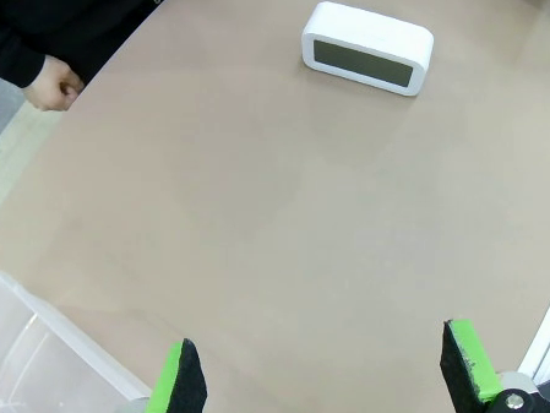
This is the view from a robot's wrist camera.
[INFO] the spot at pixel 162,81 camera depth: 20.2 inches
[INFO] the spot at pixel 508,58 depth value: 18.9 inches
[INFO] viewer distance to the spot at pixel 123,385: 12.8 inches
